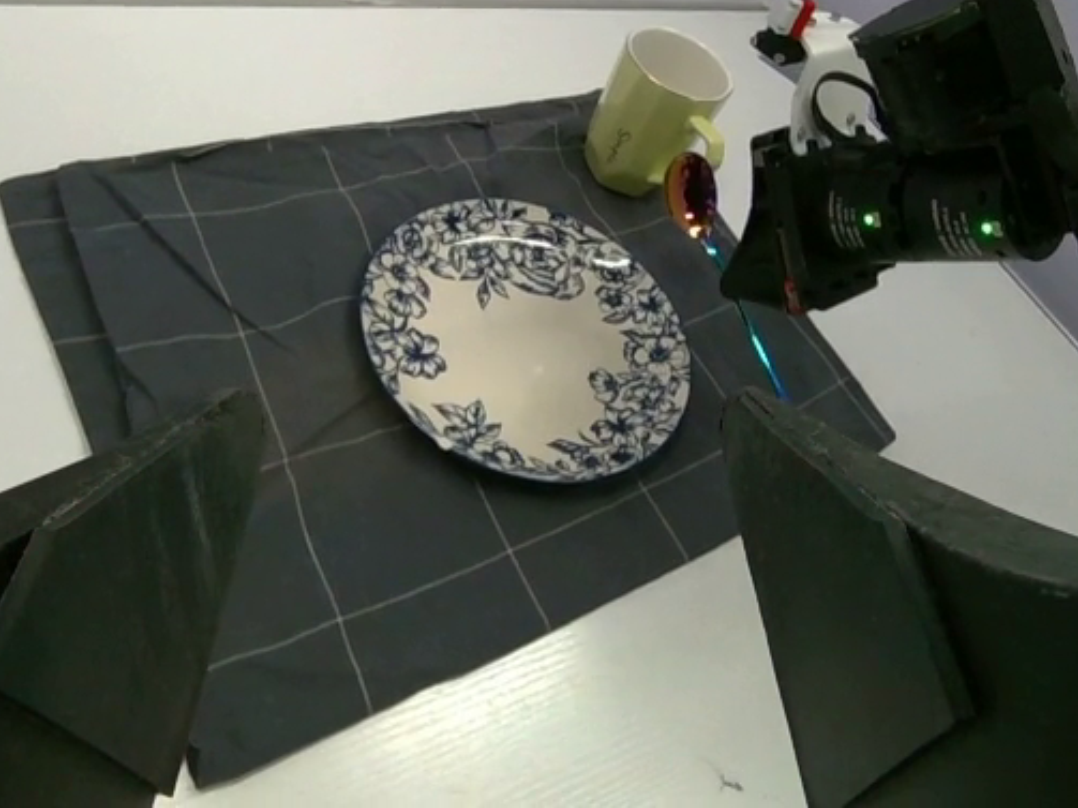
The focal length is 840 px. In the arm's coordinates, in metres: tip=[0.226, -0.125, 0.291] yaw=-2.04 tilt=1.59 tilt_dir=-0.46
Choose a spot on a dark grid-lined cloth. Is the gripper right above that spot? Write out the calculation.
Dark grid-lined cloth: at (191, 273)
Where the gripper would land: (310, 759)
Offset right in the image ≈ -0.109 m
Offset up in the image ≈ 0.244 m
Image right, in the arm's axes = (cos(yaw), sin(yaw)) = (cos(-2.04), sin(-2.04)) = (-0.452, -0.892)
Image up, in the arm's axes = (-sin(yaw), cos(yaw)) = (0.892, -0.452)
Move = offset right × image right + offset up × image up = -0.109 × (-0.452, -0.892) + 0.244 × (0.892, -0.452) = (0.267, -0.013) m
Target = tip + move = (0.226, -0.125) + (0.267, -0.013) = (0.493, -0.138) m
Length of the move = √(0.267² + (-0.013)²) = 0.267 m
Lined up (within 0.02 m)? 0.267 ≥ 0.02, so no
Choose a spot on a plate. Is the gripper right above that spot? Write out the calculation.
Plate: at (521, 335)
Where the gripper would land: (310, 759)
Offset right in the image ≈ 0.092 m
Offset up in the image ≈ 0.247 m
Image right, in the arm's axes = (cos(yaw), sin(yaw)) = (cos(-2.04), sin(-2.04)) = (-0.452, -0.892)
Image up, in the arm's axes = (-sin(yaw), cos(yaw)) = (0.892, -0.452)
Move = offset right × image right + offset up × image up = 0.092 × (-0.452, -0.892) + 0.247 × (0.892, -0.452) = (0.179, -0.194) m
Target = tip + move = (0.226, -0.125) + (0.179, -0.194) = (0.405, -0.319) m
Length of the move = √(0.179² + (-0.194)²) = 0.264 m
Lined up (within 0.02 m)? 0.264 ≥ 0.02, so no
